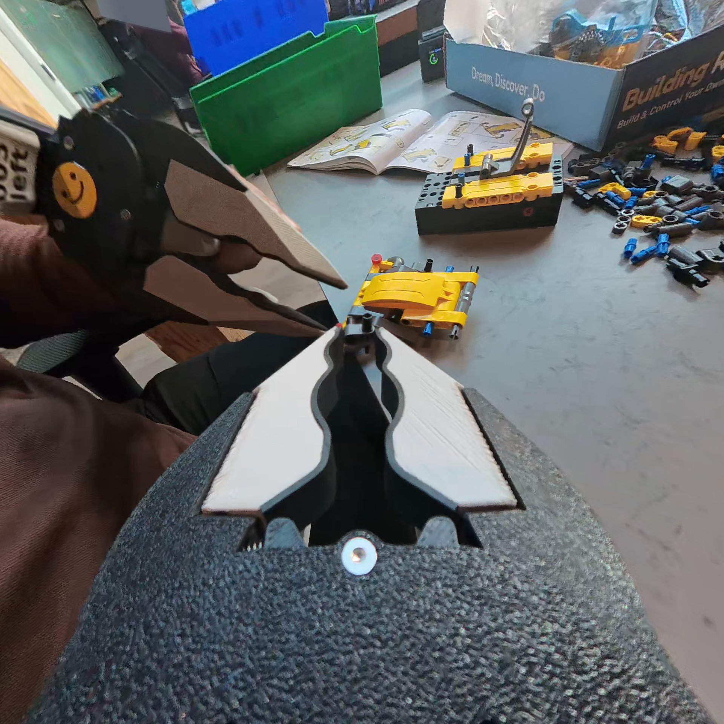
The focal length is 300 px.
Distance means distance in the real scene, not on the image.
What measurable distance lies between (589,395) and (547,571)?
127 mm

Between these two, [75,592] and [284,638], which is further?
[75,592]

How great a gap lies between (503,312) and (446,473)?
0.15m

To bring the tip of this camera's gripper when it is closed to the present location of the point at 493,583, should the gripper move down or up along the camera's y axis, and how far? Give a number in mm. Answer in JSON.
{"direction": "down", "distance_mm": 49}

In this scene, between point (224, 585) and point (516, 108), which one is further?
point (516, 108)

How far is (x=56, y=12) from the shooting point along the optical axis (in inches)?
159.55

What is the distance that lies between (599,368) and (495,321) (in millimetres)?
60

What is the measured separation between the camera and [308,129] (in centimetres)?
48.3

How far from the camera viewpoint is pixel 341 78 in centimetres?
45.3

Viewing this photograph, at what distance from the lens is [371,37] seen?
43.4 cm

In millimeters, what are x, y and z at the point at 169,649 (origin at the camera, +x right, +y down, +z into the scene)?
(-26, 39, 41)

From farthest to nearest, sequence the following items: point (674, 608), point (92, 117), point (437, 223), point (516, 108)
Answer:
point (516, 108), point (437, 223), point (92, 117), point (674, 608)

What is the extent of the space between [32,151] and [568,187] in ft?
1.11

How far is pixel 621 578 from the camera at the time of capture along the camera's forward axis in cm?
5.2

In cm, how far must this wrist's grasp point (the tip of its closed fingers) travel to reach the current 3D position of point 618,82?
27.9

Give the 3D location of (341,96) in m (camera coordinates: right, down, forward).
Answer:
(-0.032, -0.410, 0.469)

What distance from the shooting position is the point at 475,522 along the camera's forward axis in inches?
2.39

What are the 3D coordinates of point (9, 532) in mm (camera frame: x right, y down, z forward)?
(-170, 82, 147)

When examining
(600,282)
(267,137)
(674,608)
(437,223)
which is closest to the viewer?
(674,608)

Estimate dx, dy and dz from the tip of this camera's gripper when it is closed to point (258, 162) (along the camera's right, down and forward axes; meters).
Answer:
(-0.165, -0.305, 0.332)

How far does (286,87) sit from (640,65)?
16.32 inches

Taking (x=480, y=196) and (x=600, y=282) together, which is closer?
(x=600, y=282)

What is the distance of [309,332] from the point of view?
16.5 centimetres

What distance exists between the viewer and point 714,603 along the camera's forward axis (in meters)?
0.10

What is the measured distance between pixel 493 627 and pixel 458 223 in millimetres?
260

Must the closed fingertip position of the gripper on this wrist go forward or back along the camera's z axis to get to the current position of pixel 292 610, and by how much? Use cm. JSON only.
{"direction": "back", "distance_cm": 10.8}

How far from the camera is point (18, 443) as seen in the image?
17.6 centimetres
